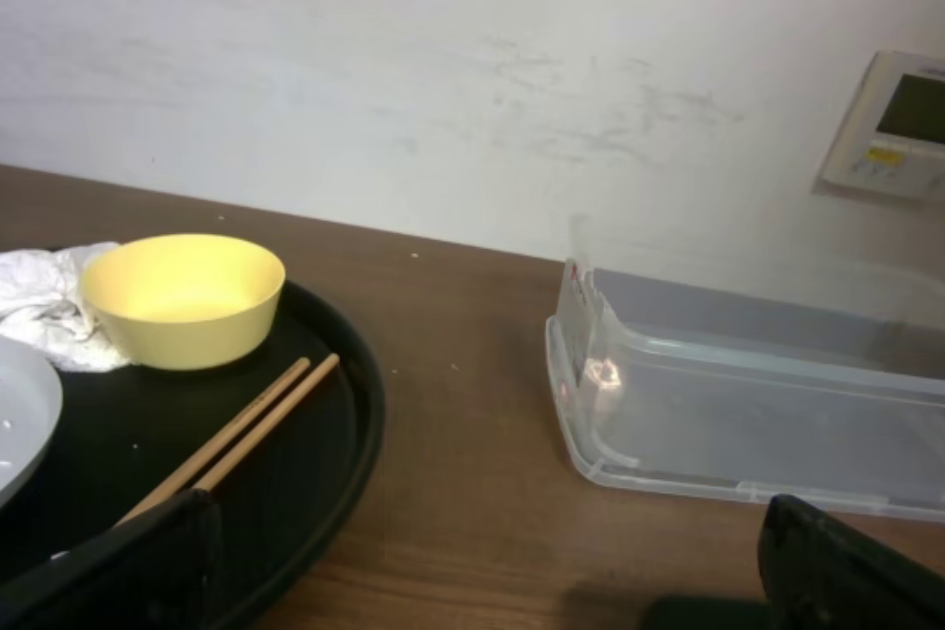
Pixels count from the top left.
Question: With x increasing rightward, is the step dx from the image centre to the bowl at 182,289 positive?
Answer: no

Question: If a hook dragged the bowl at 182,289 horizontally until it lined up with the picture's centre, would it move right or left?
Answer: right

